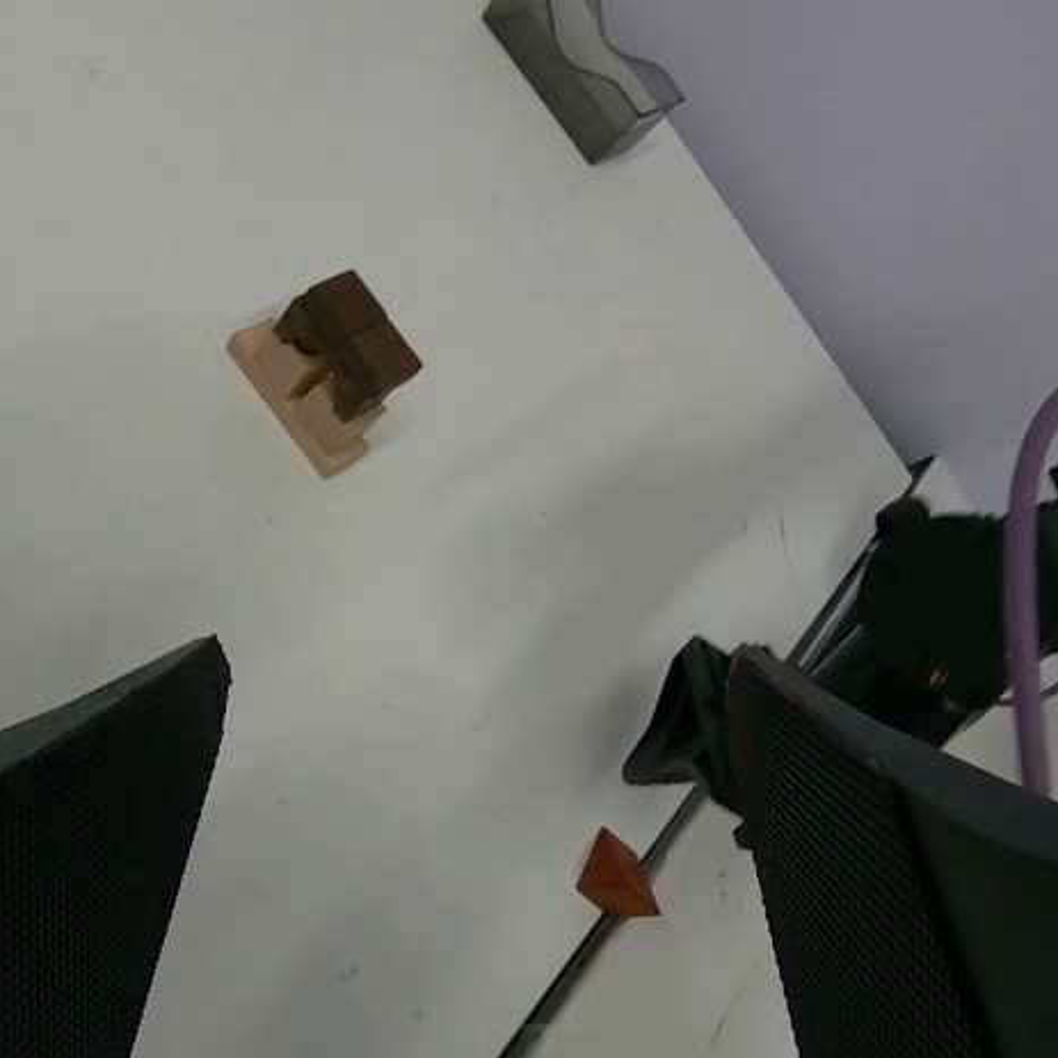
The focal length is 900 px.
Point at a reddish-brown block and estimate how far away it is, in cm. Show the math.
Position in the image: (613, 880)
Opposite edges: (590, 855), (650, 915)
Apparent size = sqrt((650 - 590)**2 + (915 - 855)**2) = 85 px
True size ~ 4.5 cm
Depth = focal length * true size / apparent size = 900 * 4.5 / 85 = 47.6 cm
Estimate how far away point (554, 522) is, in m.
0.580
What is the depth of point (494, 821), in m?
0.479
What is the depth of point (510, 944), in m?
0.459
